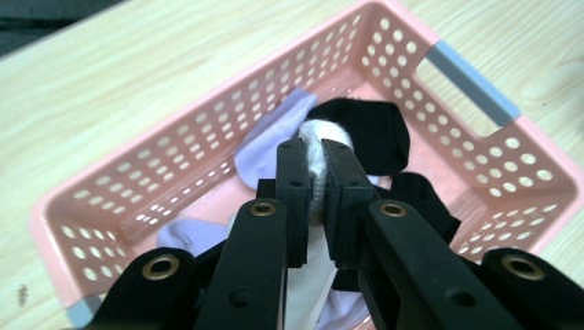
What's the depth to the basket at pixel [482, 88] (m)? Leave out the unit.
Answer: 0.214
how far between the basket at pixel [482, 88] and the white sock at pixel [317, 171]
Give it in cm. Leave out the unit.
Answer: 18.1
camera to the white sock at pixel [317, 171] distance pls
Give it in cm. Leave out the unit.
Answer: 10.0
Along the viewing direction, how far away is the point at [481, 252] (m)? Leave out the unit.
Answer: 0.216
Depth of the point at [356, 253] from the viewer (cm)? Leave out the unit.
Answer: 8.6
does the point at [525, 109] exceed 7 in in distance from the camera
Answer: Yes
